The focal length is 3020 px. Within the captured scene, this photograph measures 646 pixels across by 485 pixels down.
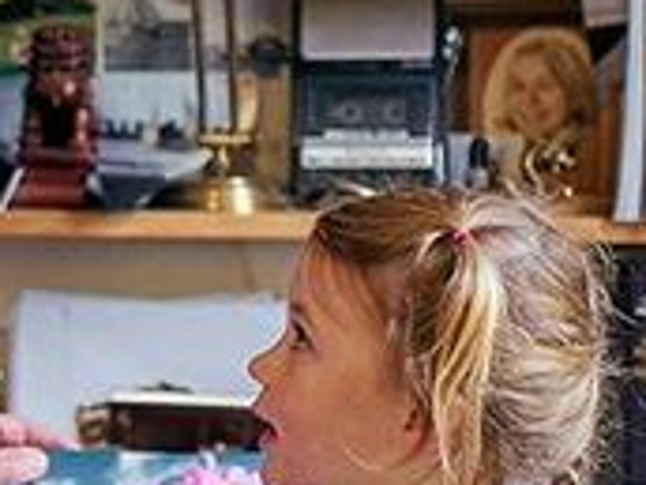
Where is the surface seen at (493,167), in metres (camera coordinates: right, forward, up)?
(0.17, 3.15, 0.08)

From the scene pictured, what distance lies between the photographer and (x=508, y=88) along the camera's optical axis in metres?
3.17

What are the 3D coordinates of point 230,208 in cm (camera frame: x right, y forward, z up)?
(-9, 302, 3)

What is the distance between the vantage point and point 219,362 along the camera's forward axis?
10.3ft

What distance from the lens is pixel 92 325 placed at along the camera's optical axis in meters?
3.15

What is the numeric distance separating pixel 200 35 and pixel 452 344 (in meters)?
1.19

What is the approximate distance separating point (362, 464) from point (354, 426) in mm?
26

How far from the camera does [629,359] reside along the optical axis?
306cm

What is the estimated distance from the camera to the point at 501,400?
2009 millimetres

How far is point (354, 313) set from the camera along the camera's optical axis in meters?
2.04

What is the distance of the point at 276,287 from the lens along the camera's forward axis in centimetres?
322

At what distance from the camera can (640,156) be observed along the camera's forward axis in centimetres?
299

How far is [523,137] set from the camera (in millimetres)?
3160

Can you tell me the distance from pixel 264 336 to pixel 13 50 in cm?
39

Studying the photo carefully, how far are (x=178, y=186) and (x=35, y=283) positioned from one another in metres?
0.27

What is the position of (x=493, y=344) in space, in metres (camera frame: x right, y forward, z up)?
(0.11, 2.00, -0.07)
